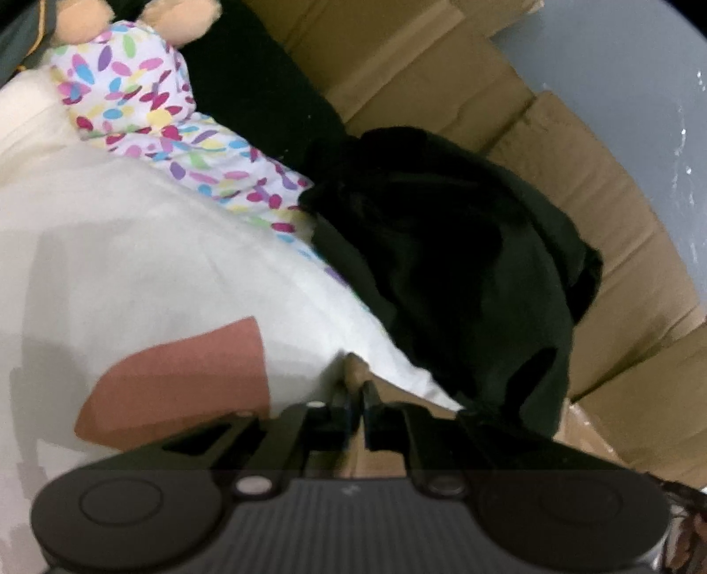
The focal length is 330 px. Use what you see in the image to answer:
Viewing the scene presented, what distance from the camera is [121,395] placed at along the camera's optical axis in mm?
93

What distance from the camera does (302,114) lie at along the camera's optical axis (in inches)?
9.44

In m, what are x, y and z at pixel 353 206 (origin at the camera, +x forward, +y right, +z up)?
(0.209, 0.002, 0.071)

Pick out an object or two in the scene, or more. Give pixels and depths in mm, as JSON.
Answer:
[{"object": "white garment", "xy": [155, 265], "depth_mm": 115}, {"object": "black garment", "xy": [464, 274], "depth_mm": 184}]

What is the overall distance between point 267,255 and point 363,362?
0.068 meters

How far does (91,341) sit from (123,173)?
0.086 meters

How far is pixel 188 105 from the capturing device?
20.9cm

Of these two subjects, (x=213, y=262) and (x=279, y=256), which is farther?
(x=279, y=256)

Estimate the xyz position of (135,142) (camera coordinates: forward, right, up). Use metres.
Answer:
(0.166, -0.147, 0.117)

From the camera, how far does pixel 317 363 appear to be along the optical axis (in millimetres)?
148

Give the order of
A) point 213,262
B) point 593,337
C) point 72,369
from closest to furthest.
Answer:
point 72,369
point 213,262
point 593,337

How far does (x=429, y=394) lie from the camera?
0.710 feet

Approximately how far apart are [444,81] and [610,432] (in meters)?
0.485

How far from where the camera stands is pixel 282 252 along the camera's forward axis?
15.5 centimetres

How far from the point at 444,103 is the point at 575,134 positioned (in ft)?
0.399

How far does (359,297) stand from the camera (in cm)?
20.8

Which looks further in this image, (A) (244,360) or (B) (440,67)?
(B) (440,67)

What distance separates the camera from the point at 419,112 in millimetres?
252
